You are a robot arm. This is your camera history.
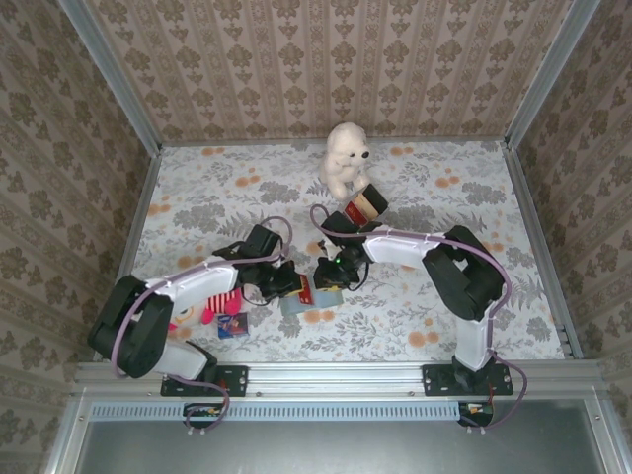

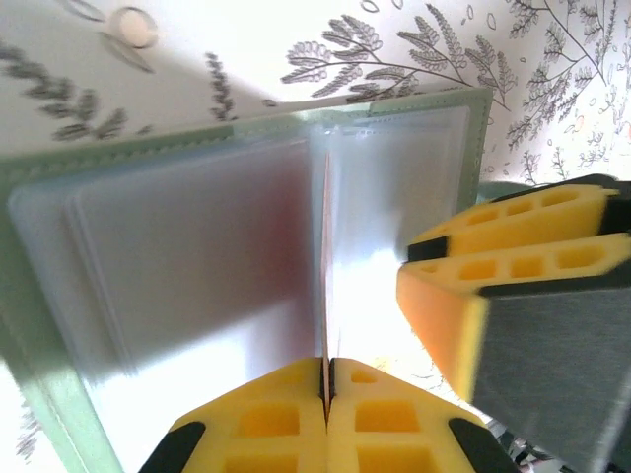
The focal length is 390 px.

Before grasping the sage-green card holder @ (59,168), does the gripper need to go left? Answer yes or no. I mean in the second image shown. yes
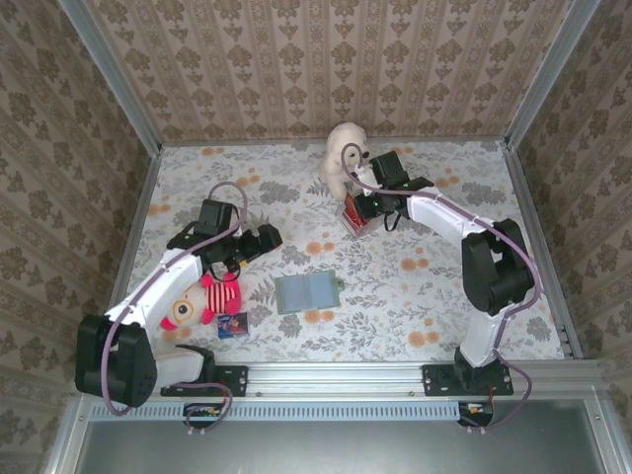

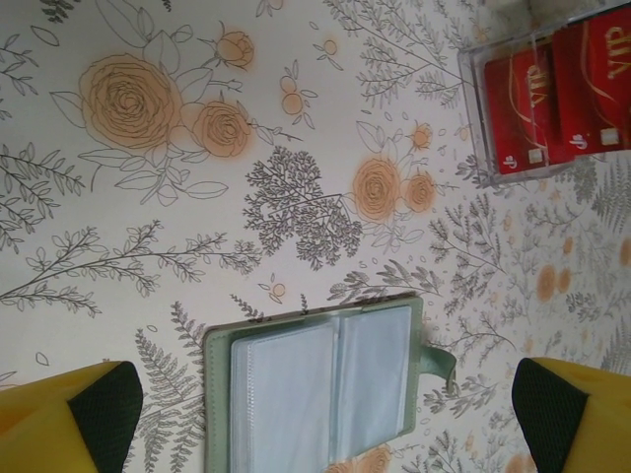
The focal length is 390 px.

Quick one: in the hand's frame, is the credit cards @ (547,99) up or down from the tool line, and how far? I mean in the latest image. up 4.1 cm
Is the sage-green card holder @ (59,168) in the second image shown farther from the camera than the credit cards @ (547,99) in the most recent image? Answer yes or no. no
